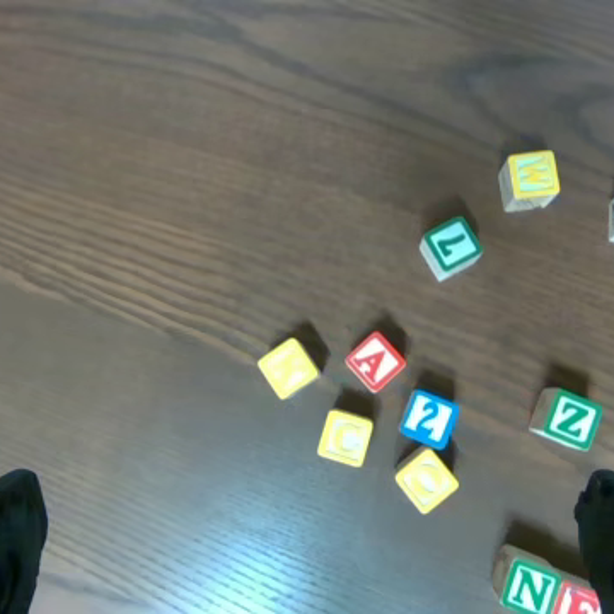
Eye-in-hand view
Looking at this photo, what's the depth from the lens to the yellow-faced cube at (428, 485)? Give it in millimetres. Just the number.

347

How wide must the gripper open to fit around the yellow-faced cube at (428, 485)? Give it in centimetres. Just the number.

3.1

